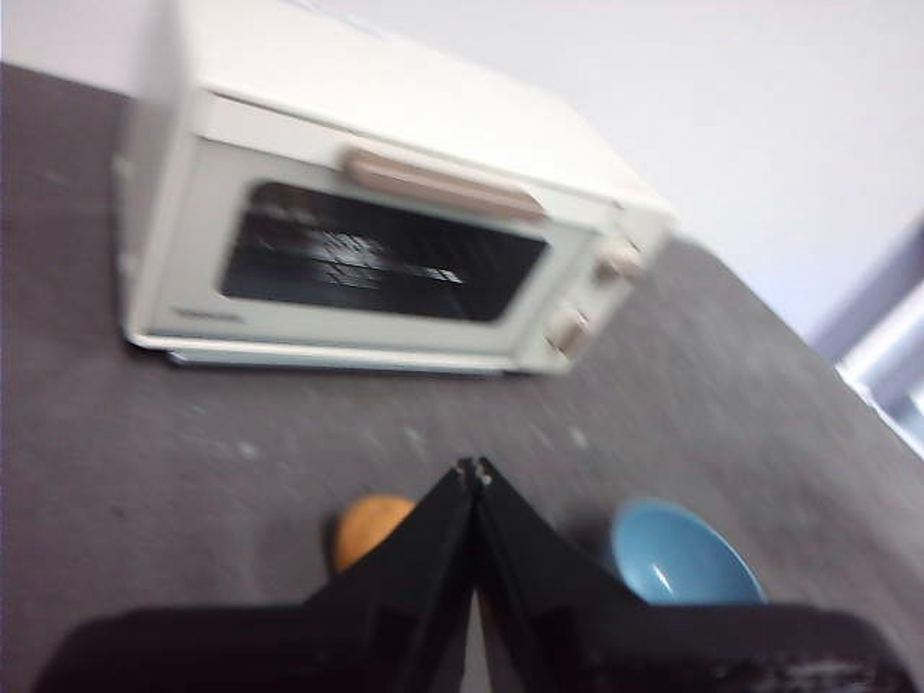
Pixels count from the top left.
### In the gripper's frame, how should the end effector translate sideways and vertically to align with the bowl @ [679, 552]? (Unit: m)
right by 0.152 metres and down by 0.241 metres

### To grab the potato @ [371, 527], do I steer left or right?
left

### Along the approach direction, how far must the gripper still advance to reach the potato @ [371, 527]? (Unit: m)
0.195 metres

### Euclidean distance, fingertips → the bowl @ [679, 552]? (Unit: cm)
41.2 centimetres

